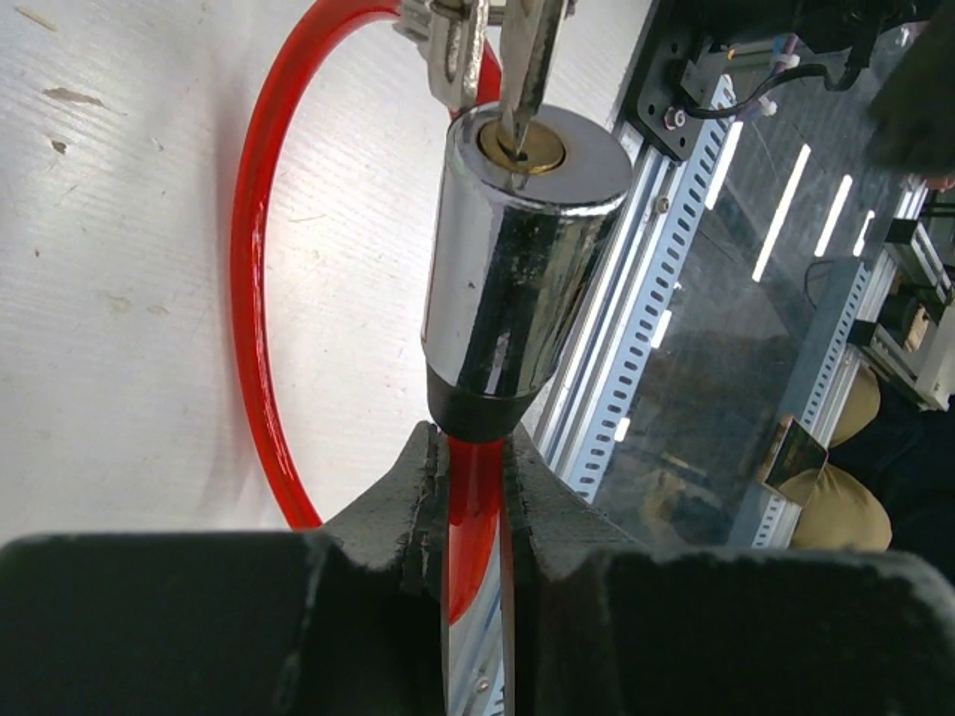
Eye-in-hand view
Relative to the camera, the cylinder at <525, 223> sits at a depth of 70 millimeters.
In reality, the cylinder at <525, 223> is 23 millimeters wide.
